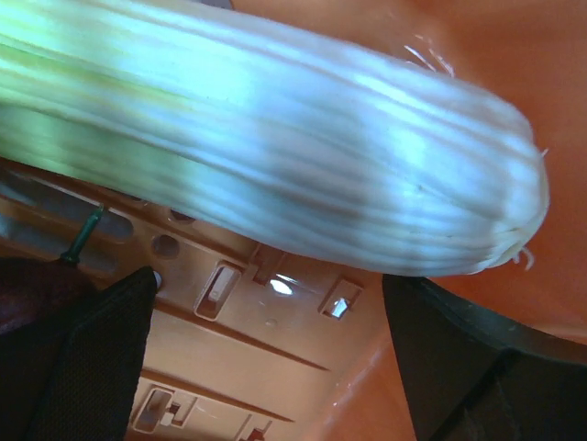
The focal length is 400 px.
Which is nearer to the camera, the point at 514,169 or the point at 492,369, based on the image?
the point at 492,369

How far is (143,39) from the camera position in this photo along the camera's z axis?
8.4cm

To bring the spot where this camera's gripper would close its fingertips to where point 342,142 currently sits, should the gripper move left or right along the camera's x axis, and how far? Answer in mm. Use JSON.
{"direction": "right", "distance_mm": 20}

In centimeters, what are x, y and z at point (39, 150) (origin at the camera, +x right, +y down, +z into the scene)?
(-6.3, -1.8, 9.5)

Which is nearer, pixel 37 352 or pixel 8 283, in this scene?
pixel 37 352

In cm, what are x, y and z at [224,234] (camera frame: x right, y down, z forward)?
(-2.5, 0.5, 14.3)

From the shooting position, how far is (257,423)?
181 mm

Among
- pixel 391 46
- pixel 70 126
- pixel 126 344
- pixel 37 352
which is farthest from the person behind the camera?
pixel 391 46

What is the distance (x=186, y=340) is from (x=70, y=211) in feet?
0.218

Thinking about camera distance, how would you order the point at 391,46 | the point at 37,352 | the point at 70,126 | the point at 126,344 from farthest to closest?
the point at 391,46 → the point at 126,344 → the point at 70,126 → the point at 37,352

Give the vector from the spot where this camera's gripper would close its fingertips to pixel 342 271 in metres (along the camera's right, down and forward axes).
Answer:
(0.028, 0.001, 0.011)

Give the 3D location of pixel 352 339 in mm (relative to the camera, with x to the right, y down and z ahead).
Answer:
(25, 52, 174)

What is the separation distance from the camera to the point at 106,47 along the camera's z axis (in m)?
0.084

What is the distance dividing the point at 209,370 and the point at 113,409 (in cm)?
6.3

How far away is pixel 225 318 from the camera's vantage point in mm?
157

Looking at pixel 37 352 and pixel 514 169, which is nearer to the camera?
pixel 37 352

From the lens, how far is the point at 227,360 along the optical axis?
164 mm

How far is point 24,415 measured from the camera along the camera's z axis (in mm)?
66

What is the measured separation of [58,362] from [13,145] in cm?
5.5

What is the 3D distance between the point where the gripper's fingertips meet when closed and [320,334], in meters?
0.041

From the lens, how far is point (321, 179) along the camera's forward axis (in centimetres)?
9.6

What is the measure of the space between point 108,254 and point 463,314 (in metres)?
0.113

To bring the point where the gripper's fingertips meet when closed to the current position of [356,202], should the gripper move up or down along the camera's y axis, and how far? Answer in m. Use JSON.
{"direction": "up", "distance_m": 0.024}

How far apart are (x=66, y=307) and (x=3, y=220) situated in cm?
5.1

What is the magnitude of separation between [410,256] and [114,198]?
0.096 m

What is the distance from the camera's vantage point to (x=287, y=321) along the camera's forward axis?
16.4 cm

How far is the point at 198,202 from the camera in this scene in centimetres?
10.0
